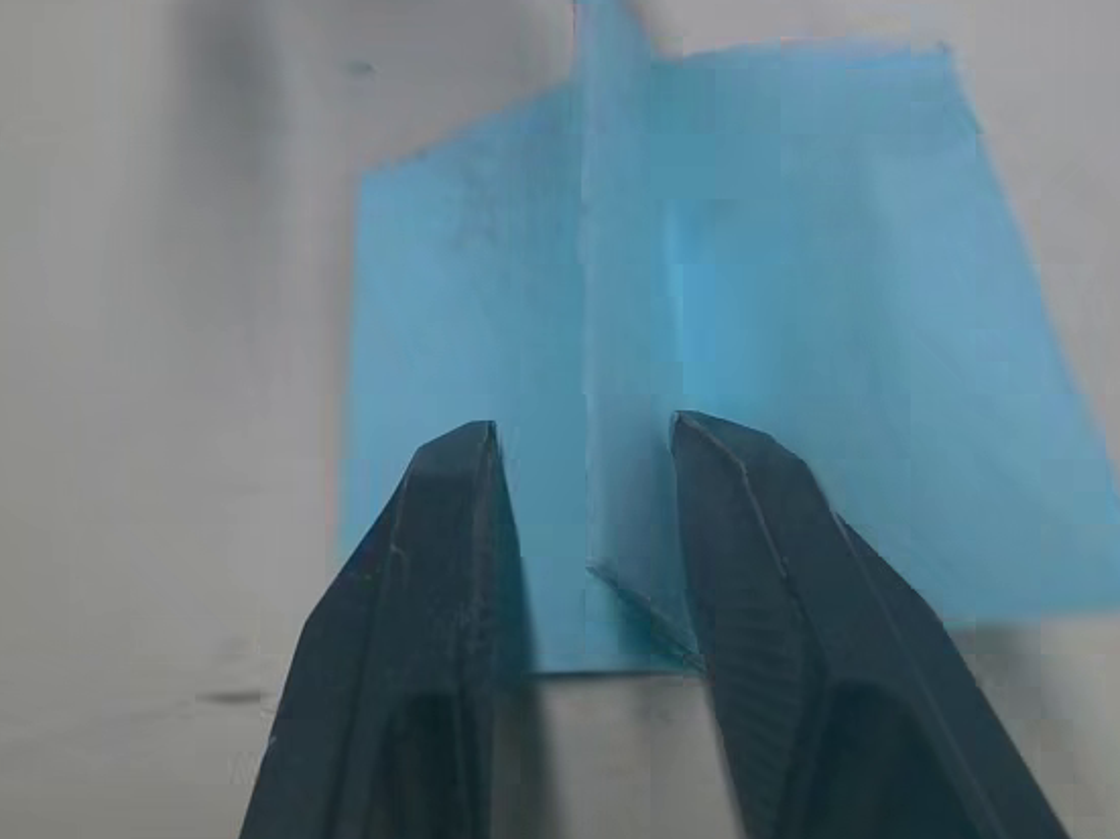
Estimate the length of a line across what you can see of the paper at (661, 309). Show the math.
Real size ≈ 9.6 cm
Opposite edges: (353, 351), (1028, 260)
Size in pixels = √((1028 − 353)² + (351 − 260)²) = 681 px
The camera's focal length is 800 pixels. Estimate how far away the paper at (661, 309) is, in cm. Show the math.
Depth = focal length × real size / size in pixels = 800 × 9.6 / 681 = 11.3 cm
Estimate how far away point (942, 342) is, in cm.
9.8
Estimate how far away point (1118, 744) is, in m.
0.084
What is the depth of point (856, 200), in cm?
10.9
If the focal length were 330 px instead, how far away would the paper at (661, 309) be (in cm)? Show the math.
Depth = focal length × real size / size in pixels = 330 × 9.6 / 681 = 4.7 cm
